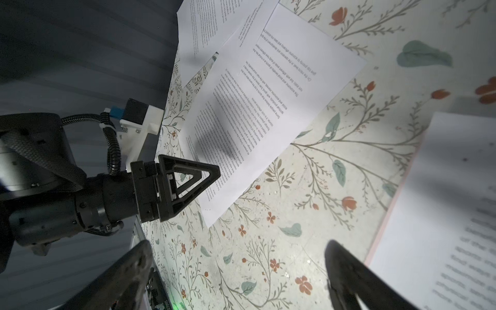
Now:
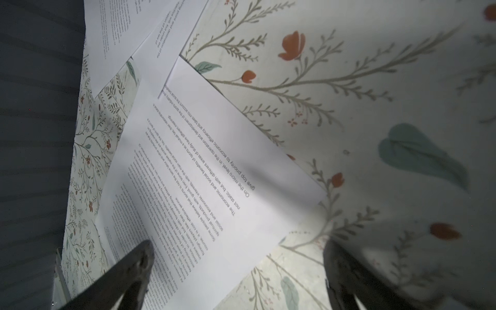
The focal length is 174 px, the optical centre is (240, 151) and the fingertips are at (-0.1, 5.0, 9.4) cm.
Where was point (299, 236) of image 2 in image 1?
[345, 130]
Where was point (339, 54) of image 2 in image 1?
[370, 13]
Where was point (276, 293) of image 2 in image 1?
[328, 173]
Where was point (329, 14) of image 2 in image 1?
out of view
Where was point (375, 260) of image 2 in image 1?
[398, 126]
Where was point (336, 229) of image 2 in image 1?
[371, 116]
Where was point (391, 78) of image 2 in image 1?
[403, 18]
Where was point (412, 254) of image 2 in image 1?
[421, 114]
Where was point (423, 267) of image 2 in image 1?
[428, 119]
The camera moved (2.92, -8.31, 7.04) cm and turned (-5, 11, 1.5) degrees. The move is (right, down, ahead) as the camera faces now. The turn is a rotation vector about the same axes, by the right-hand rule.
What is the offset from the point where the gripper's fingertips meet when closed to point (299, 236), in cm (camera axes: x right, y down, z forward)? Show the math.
In image 1: (345, 130)
Lens distortion: small
Corrected for the turn = (345, 130) rotated by (5, -11, -1.5) degrees = (304, 115)
Parallax in y = 115 - 236 = -121 px
Pixels from centre = 115 - 151 = -36 px
Depth = (focal length * move down - pixels from centre * move ahead) / parallax = (174 * (-8.31) - (-36) * 7.04) / (-121) = (-1445.94 - (-253.44)) / (-121) = -1192.5 / (-121) = 9.9 cm
Right of the camera ≈ 3.4 cm
Down from the camera ≈ 4.6 cm
Offset = (right, down, depth) - fingertips = (3.4, 4.6, 9.9) - (-0.1, 5.0, 9.4) = (3.5, -0.4, 0.5) cm
Between the fingers? maybe
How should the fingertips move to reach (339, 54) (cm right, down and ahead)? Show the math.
In image 1: (370, 13)
Lens distortion: small, but non-square pixels can throw off triangulation
Estimated depth ≈ 9.1 cm
Right of the camera ≈ 5.2 cm
Down from the camera ≈ -4.8 cm
Offset = (right, down, depth) - fingertips = (5.2, -4.8, 9.1) - (-0.1, 5.0, 9.4) = (5.3, -9.8, -0.3) cm
Between the fingers? no
